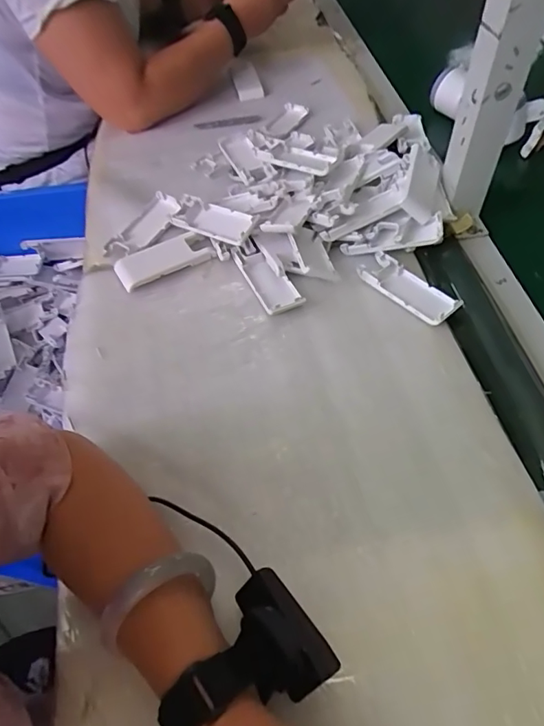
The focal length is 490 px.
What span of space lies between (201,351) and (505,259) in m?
0.345

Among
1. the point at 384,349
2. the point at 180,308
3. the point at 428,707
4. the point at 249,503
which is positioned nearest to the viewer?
the point at 428,707

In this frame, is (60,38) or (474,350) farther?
(60,38)

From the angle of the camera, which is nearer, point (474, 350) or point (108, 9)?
point (474, 350)

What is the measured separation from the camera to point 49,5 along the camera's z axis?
21.94 inches

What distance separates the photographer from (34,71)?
64.7 centimetres

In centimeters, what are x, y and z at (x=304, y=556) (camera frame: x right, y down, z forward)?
(2.3, 13.6, 34.8)

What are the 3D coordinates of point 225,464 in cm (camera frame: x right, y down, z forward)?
(-3.7, 8.0, 39.0)

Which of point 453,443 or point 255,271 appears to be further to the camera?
point 255,271

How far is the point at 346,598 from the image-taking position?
0.332m

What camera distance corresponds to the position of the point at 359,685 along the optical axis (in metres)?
0.300

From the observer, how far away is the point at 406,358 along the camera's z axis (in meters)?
0.428

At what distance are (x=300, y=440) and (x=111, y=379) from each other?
182mm

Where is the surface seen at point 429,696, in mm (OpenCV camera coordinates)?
(93, 197, 292)

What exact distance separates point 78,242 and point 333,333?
493 mm

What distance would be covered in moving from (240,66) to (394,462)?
0.694 m

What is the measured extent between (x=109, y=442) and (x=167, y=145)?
17.67 inches

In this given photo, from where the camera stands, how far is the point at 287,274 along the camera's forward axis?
0.513 m

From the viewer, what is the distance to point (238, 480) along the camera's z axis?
0.383 metres

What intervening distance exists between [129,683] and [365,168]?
0.534m

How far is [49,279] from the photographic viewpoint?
76.7 cm

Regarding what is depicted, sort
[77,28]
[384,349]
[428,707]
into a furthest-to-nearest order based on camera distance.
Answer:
[77,28], [384,349], [428,707]

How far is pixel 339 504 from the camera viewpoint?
366 millimetres
